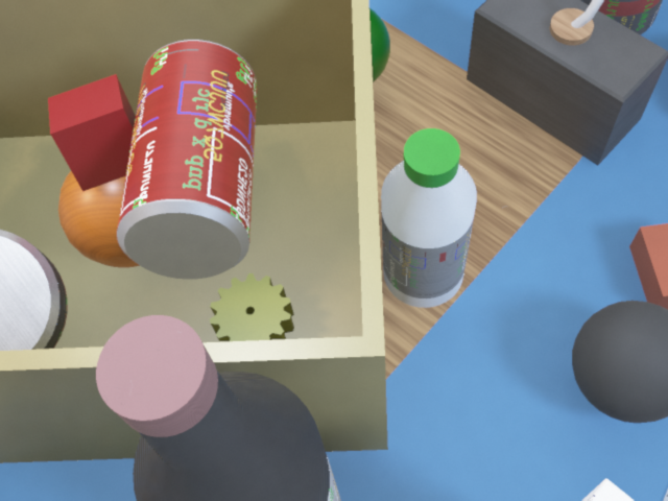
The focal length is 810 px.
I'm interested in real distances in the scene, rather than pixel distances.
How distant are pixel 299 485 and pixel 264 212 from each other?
0.31m

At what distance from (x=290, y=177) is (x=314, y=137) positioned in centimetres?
4.0

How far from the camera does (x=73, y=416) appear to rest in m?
0.43

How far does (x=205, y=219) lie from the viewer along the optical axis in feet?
1.29

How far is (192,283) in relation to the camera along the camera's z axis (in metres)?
0.57

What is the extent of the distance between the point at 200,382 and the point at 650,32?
1.824 feet

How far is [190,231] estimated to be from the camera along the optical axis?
1.314ft

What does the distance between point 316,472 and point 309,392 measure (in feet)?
0.29

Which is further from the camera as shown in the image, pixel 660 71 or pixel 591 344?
pixel 660 71

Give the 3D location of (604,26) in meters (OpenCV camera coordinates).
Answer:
(0.184, -0.152, 0.551)

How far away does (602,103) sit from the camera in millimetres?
539

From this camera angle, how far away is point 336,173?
23.61 inches

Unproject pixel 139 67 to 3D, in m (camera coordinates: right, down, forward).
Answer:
(-0.134, -0.126, 0.563)

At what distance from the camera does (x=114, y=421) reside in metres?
0.44

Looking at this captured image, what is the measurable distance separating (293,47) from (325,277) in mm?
157

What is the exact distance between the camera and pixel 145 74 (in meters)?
0.46

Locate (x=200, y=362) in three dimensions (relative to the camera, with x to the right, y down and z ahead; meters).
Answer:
(-0.036, 0.030, 0.221)

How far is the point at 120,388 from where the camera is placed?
0.719 ft

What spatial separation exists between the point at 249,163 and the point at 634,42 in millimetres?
285
